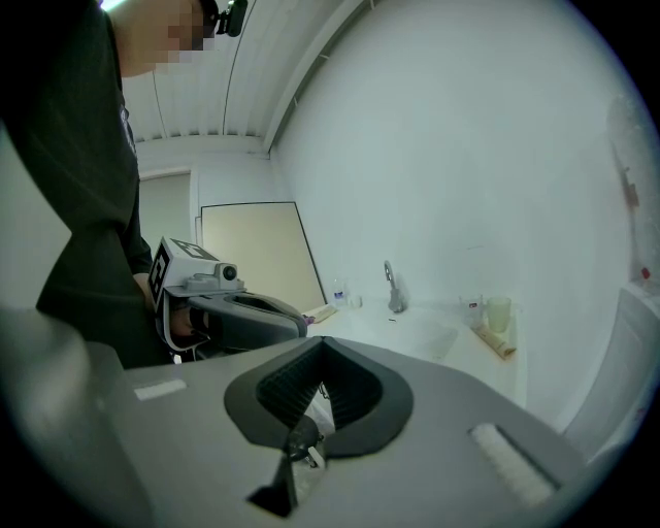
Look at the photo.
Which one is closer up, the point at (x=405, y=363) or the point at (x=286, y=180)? the point at (x=405, y=363)
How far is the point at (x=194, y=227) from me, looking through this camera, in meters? approximately 1.28m
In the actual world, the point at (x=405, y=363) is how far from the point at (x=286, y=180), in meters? approximately 1.94m
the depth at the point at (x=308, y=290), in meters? approximately 1.38m
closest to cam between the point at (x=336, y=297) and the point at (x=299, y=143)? the point at (x=336, y=297)
